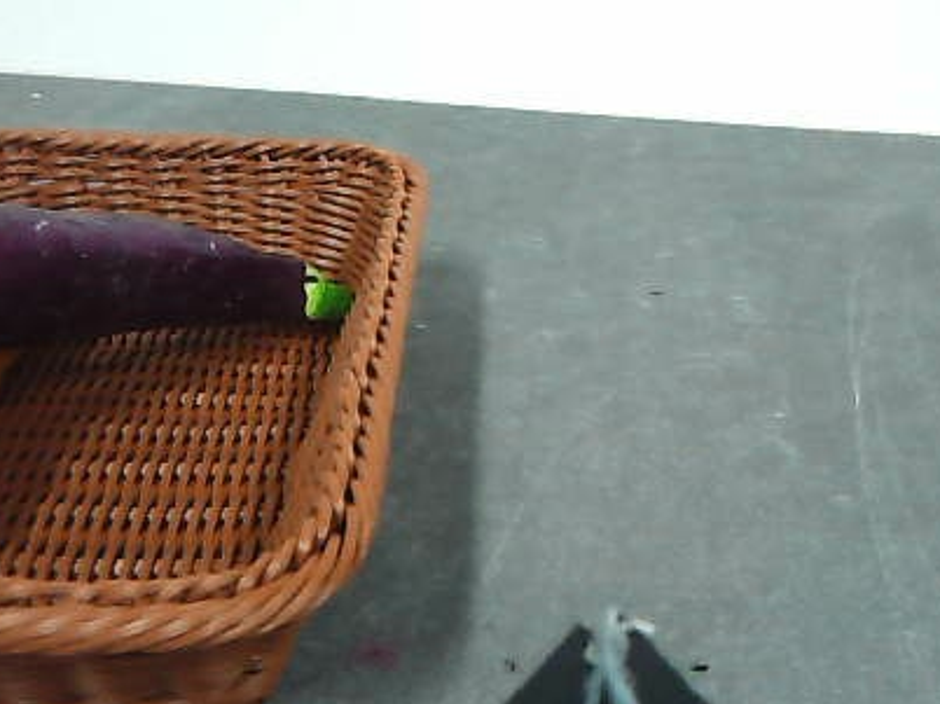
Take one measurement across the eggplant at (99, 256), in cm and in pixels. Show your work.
Actual size ≈ 3.6 cm
Edges: (97, 213), (103, 335)
Size in the image = √((103 - 97)² + (335 - 213)²) = 122 px
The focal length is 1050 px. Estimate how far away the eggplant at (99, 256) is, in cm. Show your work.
Depth = focal length · actual size / size in the image = 1050 · 3.6 / 122 = 31.0 cm
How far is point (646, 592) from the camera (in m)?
0.319
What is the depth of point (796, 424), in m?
0.405
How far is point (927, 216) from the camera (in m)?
0.610
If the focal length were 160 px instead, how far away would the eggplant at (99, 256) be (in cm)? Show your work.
Depth = focal length · actual size / size in the image = 160 · 3.6 / 122 = 4.7 cm
